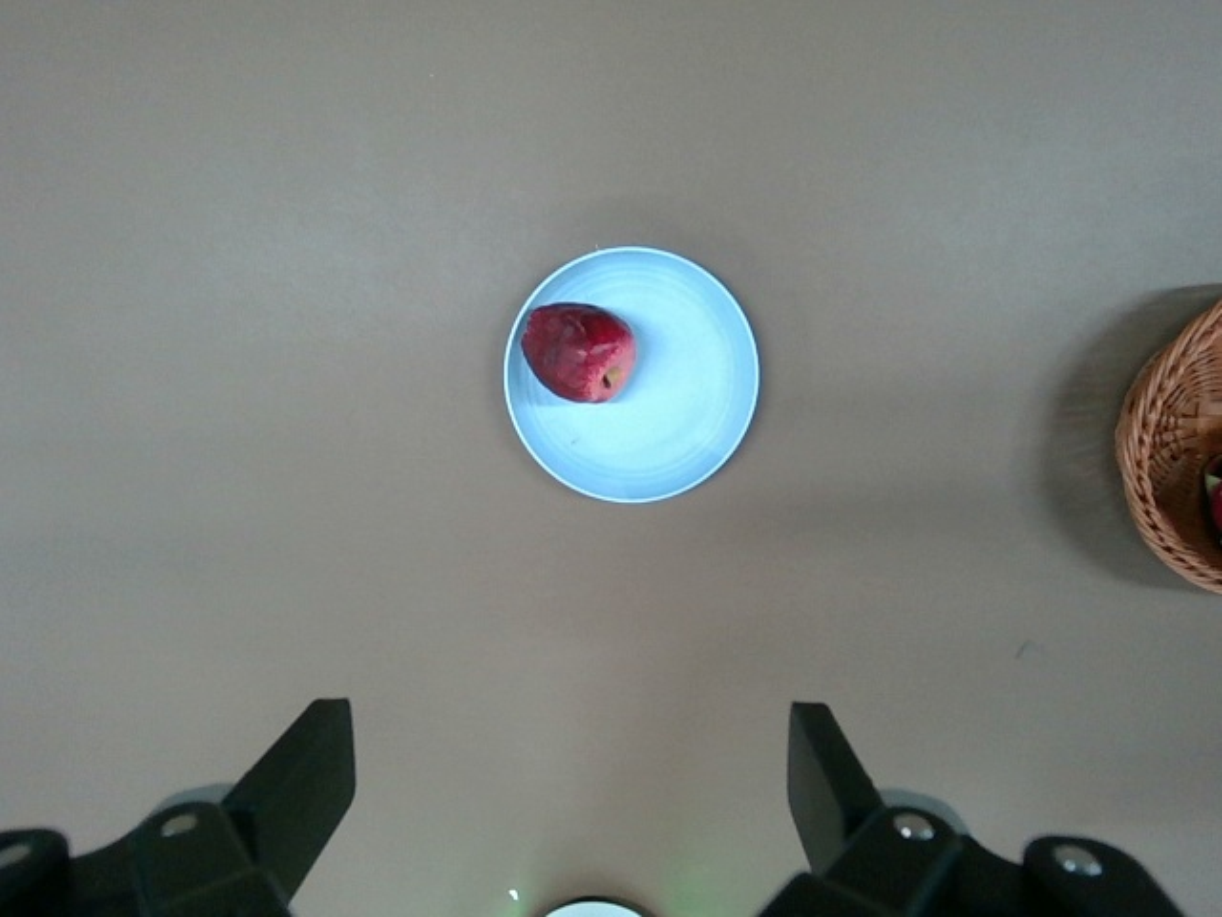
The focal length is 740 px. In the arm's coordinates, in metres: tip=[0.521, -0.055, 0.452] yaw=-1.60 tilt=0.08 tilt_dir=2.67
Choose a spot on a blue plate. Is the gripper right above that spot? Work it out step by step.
Blue plate: at (642, 447)
Going straight down, the gripper lands at: (624, 453)
Offset right in the picture ~ 0.016 m
Offset up in the picture ~ 0.004 m
Picture right, in the arm's axes = (cos(yaw), sin(yaw)) = (cos(-1.60), sin(-1.60)) = (-0.029, -1.000)
Picture up, in the arm's axes = (-sin(yaw), cos(yaw)) = (1.000, -0.029)
Move = offset right * picture right + offset up * picture up = 0.016 * (-0.029, -1.000) + 0.004 * (1.000, -0.029) = (0.004, -0.016) m
New position = tip + move = (0.521, -0.055) + (0.004, -0.016) = (0.525, -0.071) m
Distance to move = sqrt(0.004**2 + (-0.016)**2) = 0.016 m
Lined up (within 0.02 m)? 0.016 < 0.02, so yes
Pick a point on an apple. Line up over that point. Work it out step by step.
Apple: at (579, 348)
Going straight down, the gripper lands at: (624, 453)
Offset right in the picture ~ -0.028 m
Offset up in the picture ~ 0.086 m
Picture right, in the arm's axes = (cos(yaw), sin(yaw)) = (cos(-1.60), sin(-1.60)) = (-0.029, -1.000)
Picture up, in the arm's axes = (-sin(yaw), cos(yaw)) = (1.000, -0.029)
Move = offset right * picture right + offset up * picture up = -0.028 * (-0.029, -1.000) + 0.086 * (1.000, -0.029) = (0.087, 0.026) m
New position = tip + move = (0.521, -0.055) + (0.087, 0.026) = (0.608, -0.029) m
Distance to move = sqrt(0.087**2 + 0.026**2) = 0.091 m
Already lined up (within 0.02 m)? 0.091 >= 0.02, so no
